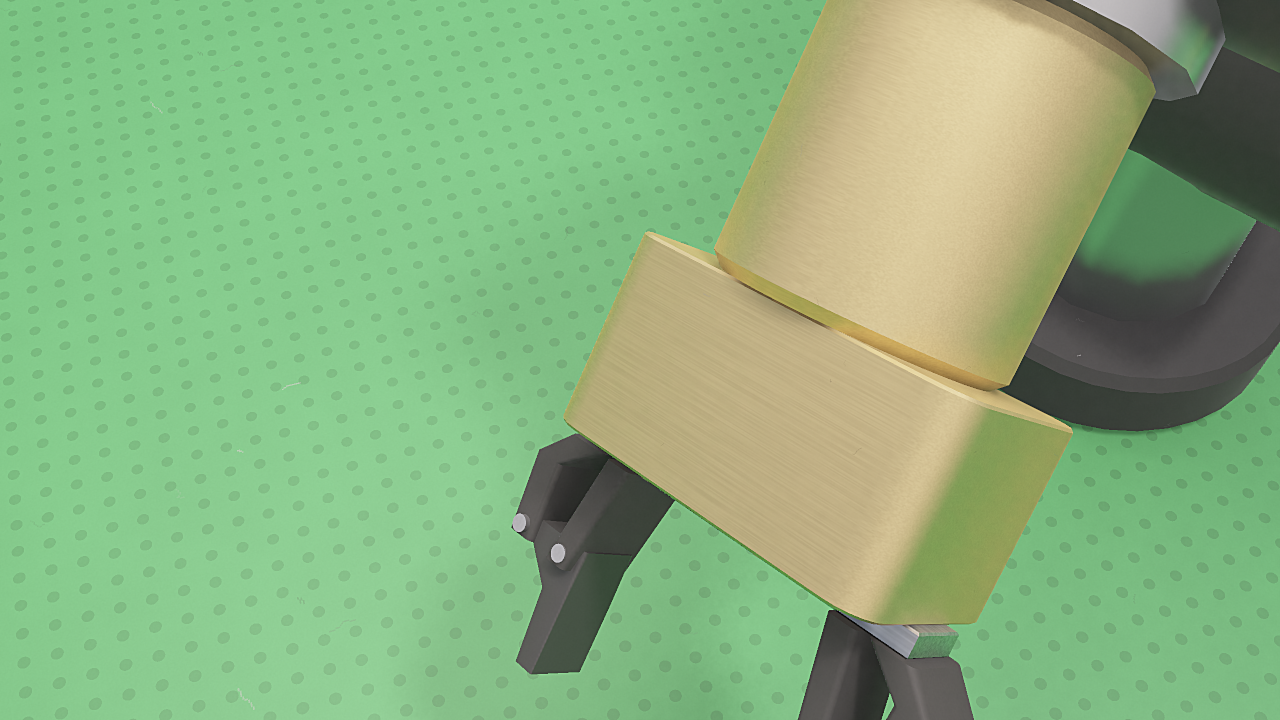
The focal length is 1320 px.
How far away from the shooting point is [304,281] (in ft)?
1.823

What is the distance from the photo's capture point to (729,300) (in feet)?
0.897

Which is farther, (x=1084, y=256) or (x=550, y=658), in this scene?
(x=1084, y=256)

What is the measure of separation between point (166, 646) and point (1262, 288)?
1.425ft

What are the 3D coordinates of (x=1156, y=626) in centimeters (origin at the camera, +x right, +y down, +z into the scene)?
(18.6, 9.6, 47.3)

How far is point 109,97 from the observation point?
616mm

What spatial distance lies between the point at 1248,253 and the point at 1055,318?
0.090 meters

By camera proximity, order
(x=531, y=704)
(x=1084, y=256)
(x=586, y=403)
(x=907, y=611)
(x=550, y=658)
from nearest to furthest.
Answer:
(x=907, y=611), (x=586, y=403), (x=550, y=658), (x=531, y=704), (x=1084, y=256)

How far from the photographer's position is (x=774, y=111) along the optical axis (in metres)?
0.618

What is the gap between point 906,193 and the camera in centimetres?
25.0

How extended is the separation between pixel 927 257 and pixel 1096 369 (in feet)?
0.889

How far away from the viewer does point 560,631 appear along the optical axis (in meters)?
0.320

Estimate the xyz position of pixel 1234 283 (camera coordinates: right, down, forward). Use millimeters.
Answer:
(234, -30, 518)

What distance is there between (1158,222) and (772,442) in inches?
10.30

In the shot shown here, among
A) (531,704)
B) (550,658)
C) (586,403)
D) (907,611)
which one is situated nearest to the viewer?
(907,611)

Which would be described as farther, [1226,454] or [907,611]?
[1226,454]

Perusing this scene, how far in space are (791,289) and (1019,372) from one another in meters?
0.279

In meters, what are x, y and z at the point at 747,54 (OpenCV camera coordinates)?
(0.052, -0.148, 0.639)

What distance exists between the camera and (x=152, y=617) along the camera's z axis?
46.8 centimetres

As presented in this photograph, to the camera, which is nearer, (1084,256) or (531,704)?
(531,704)

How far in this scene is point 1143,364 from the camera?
495 millimetres

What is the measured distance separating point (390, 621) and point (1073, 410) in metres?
0.271

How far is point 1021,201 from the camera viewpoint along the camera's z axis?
251mm
